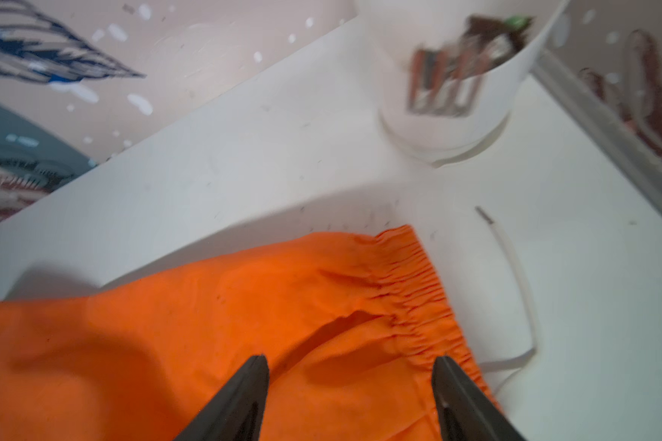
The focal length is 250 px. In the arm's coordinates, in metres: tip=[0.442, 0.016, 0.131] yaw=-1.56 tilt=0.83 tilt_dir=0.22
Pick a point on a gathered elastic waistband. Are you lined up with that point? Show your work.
Gathered elastic waistband: at (415, 297)
Going straight down, the gripper lands at: (375, 347)
Offset right in the picture ≈ 0.028 m
Offset up in the picture ≈ 0.031 m
Picture right, in the arm's axes = (cos(yaw), sin(yaw)) = (cos(-1.56), sin(-1.56)) = (0.011, -1.000)
Picture up, in the arm's axes = (-sin(yaw), cos(yaw)) = (1.000, 0.011)
Move = offset right × picture right + offset up × picture up = 0.028 × (0.011, -1.000) + 0.031 × (1.000, 0.011) = (0.031, -0.028) m
New position = tip + move = (0.442, 0.016) + (0.031, -0.028) = (0.473, -0.012) m
Length of the move = √(0.031² + (-0.028)²) = 0.042 m
Lined up (within 0.02 m)? 0.042 ≥ 0.02, so no
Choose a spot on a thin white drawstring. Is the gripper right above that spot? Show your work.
Thin white drawstring: at (521, 282)
Going straight down, the gripper lands at: (375, 347)
Offset right in the picture ≈ 0.111 m
Offset up in the picture ≈ 0.044 m
Picture right, in the arm's axes = (cos(yaw), sin(yaw)) = (cos(-1.56), sin(-1.56)) = (0.011, -1.000)
Picture up, in the arm's axes = (-sin(yaw), cos(yaw)) = (1.000, 0.011)
Move = offset right × picture right + offset up × picture up = 0.111 × (0.011, -1.000) + 0.044 × (1.000, 0.011) = (0.045, -0.111) m
New position = tip + move = (0.442, 0.016) + (0.045, -0.111) = (0.487, -0.095) m
Length of the move = √(0.045² + (-0.111)²) = 0.120 m
Lined up (within 0.02 m)? 0.120 ≥ 0.02, so no
